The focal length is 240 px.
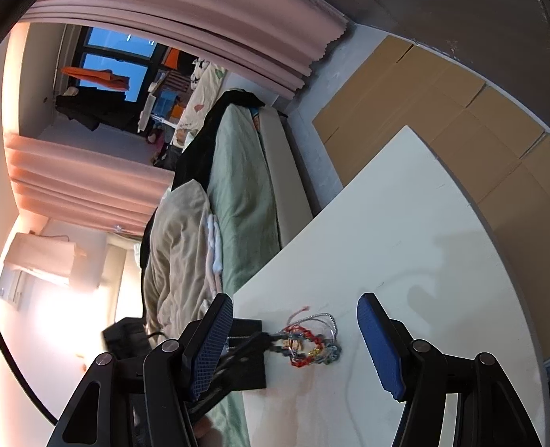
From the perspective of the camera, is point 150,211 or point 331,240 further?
point 150,211

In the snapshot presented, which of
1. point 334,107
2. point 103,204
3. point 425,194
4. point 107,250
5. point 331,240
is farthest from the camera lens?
point 107,250

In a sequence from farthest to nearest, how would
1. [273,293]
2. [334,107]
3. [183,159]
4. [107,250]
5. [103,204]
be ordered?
[107,250], [103,204], [183,159], [334,107], [273,293]

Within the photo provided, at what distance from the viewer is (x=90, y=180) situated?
166.8 centimetres

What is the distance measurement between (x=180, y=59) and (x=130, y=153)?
1199 millimetres

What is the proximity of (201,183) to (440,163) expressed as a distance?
96.3 cm

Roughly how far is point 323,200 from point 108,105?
216.5 centimetres

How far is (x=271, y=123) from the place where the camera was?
1.281m

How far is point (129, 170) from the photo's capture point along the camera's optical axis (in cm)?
173.1

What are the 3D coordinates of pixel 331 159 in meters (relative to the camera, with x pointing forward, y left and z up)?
(1.048, -0.251, 0.290)

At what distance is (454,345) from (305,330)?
0.181m

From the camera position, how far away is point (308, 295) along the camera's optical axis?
0.960 feet

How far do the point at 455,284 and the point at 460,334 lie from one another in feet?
0.127

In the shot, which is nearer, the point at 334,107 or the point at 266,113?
the point at 334,107

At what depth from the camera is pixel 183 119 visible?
1616 millimetres

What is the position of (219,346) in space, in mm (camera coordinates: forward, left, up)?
(93, 25, -52)

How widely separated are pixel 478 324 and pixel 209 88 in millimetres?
1771

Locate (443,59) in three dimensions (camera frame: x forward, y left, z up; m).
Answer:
(0.576, -0.594, 0.615)

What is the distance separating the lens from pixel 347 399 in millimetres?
193

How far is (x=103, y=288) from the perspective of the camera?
76.61 inches

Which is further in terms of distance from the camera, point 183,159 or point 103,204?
point 103,204

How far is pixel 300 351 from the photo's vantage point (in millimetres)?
260

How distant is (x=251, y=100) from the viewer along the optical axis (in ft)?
4.093
